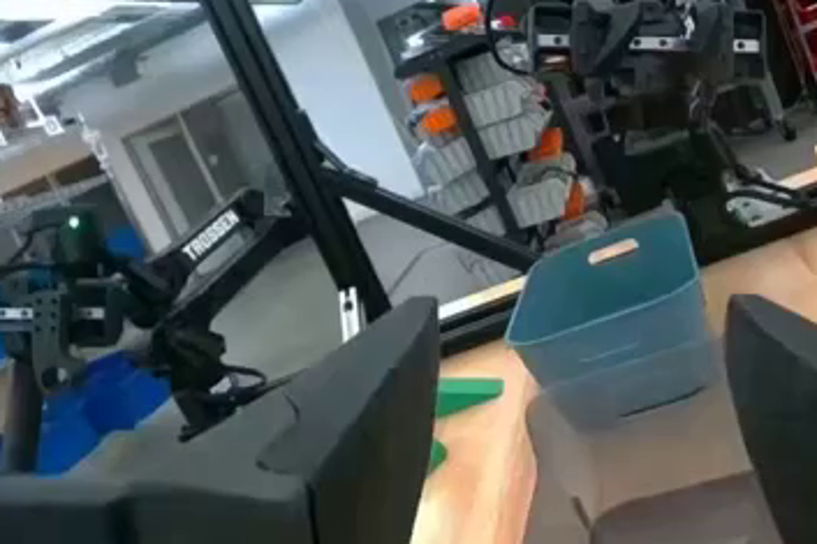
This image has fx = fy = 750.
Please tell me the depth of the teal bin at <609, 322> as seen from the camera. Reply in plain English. The depth is 47.5 centimetres.
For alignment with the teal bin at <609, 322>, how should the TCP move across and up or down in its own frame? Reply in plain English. It's 5.3 centimetres to the right and 18.6 centimetres down in the gripper's frame.
